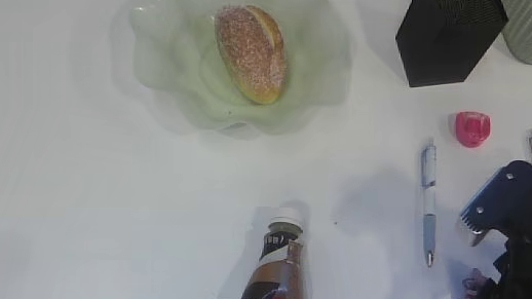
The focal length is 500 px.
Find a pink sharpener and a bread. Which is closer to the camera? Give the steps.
Pink sharpener: pixel (473, 124), depth: about 57.2 cm
Bread: pixel (250, 38), depth: about 50.0 cm
Depths: 50.0 < 57.2
Answer: bread
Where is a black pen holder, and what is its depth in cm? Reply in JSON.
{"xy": [455, 17], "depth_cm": 49.9}
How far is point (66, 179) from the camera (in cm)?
48.5
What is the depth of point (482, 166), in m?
0.57
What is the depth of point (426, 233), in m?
0.53
